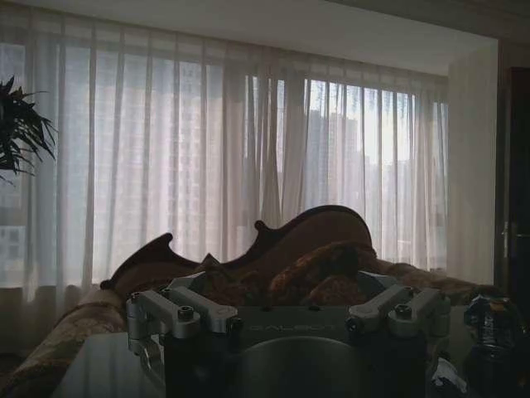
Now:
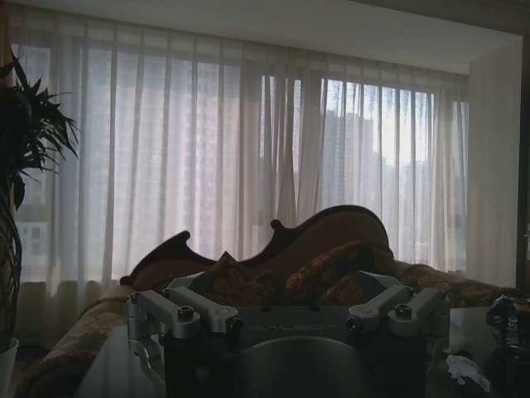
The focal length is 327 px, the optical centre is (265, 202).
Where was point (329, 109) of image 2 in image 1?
[312, 109]
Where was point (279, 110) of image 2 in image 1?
[263, 110]
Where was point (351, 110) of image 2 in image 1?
[334, 111]
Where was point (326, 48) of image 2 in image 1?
[309, 49]
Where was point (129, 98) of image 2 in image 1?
[109, 97]
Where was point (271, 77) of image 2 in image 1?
[254, 77]
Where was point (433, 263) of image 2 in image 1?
[415, 261]
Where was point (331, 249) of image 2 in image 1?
[315, 250]
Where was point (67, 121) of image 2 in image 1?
[43, 121]
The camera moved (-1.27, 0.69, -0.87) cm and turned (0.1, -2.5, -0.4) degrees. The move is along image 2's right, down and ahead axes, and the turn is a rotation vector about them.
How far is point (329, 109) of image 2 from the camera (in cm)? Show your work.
In image 1: (312, 109)
Lens distortion: small
Corrected for the turn = (312, 109) rotated by (-0.1, 2.5, 0.4) degrees = (327, 109)
Parallax in x = 327 - 329 = -2 px, too small to triangulate
Depth by eye ≈ 278.7 cm
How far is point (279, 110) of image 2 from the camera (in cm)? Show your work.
In image 1: (263, 110)
Lens distortion: small
Corrected for the turn = (263, 110) rotated by (-0.1, 2.5, 0.4) degrees = (278, 111)
Parallax in x = 278 - 279 = -1 px, too small to triangulate
Depth by eye ≈ 265.3 cm
